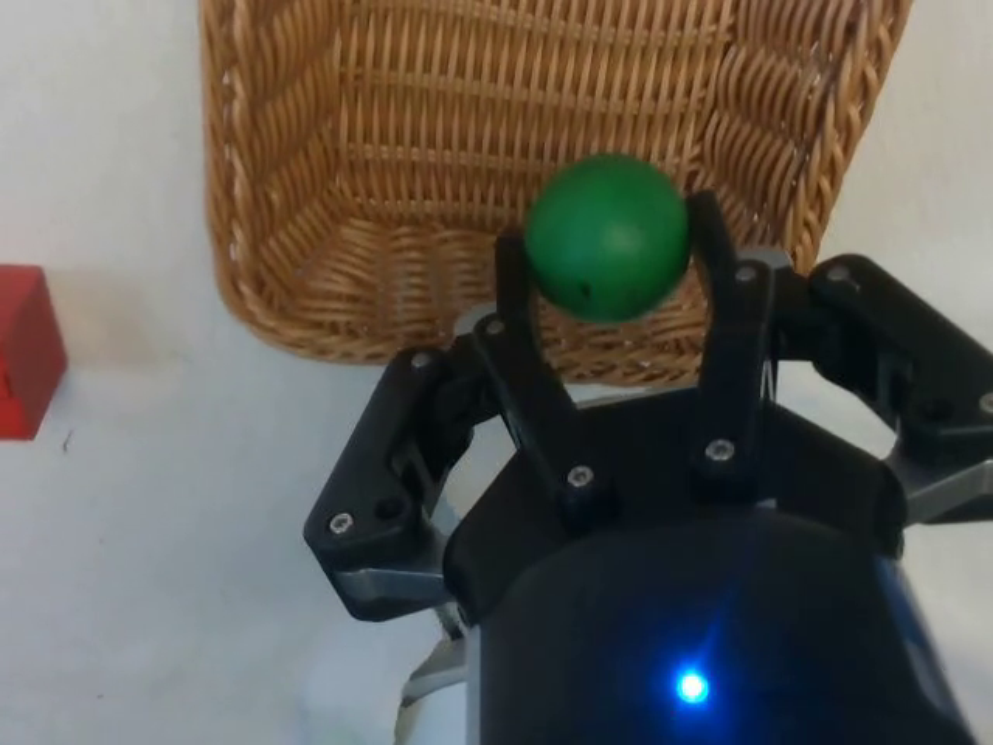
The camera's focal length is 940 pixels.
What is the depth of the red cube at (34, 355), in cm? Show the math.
Physical span ≈ 6.7 cm
Endpoints: (34, 266), (34, 438)
Apparent span = 438 - 266 = 172 px
Depth = focal length · physical span / apparent span = 940 · 6.7 / 172 = 36.6 cm
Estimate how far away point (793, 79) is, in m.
0.290
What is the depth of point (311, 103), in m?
0.303
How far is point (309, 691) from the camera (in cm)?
57.7
